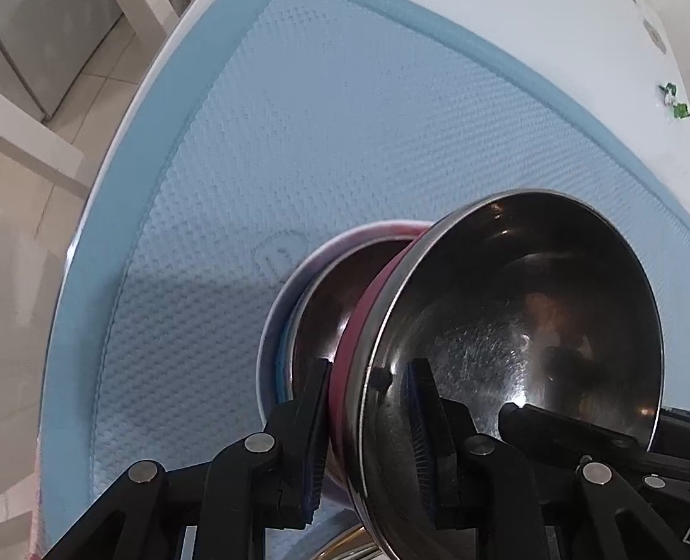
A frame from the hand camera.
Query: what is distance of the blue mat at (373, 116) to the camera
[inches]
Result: 9.1
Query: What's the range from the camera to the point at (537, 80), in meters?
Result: 0.286
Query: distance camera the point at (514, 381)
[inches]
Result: 5.5
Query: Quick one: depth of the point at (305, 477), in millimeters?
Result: 72
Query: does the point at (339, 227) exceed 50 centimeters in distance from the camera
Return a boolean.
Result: False
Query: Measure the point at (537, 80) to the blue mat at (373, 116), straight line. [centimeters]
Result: 18.1
